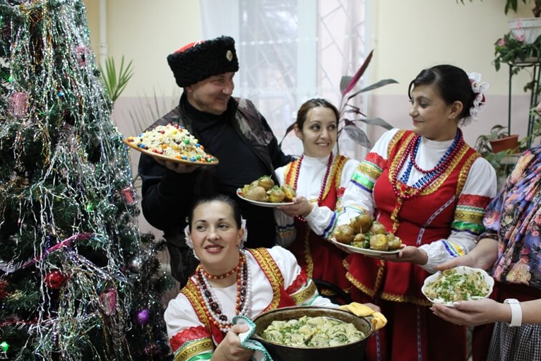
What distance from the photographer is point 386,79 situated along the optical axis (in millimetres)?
3278

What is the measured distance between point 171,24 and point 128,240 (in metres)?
2.59

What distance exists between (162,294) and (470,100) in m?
1.37

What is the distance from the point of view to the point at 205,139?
209 cm

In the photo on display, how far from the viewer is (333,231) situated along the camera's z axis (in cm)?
203

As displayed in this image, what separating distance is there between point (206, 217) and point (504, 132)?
229cm

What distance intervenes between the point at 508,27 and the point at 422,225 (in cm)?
169

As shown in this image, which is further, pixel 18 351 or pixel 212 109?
pixel 212 109

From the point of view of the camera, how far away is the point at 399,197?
1.91m

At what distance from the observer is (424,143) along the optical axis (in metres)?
1.96

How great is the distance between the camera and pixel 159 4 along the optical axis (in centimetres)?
398

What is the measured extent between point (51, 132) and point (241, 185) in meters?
0.75

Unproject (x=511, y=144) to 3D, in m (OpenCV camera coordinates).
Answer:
(1.30, -0.19, 2.72)

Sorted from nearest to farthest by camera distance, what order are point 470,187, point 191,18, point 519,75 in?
point 470,187 → point 519,75 → point 191,18

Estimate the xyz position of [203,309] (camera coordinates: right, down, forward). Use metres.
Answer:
(-0.21, 0.41, 1.62)

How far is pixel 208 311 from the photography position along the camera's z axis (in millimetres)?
1625

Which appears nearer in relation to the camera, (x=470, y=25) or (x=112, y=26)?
(x=470, y=25)

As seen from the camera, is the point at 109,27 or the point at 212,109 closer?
the point at 212,109

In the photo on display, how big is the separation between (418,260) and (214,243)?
70 cm

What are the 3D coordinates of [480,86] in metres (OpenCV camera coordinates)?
(0.78, -0.35, 1.90)

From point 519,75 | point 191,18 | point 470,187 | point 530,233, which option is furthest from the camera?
point 191,18

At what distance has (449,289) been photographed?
1.57m

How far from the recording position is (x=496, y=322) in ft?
5.31
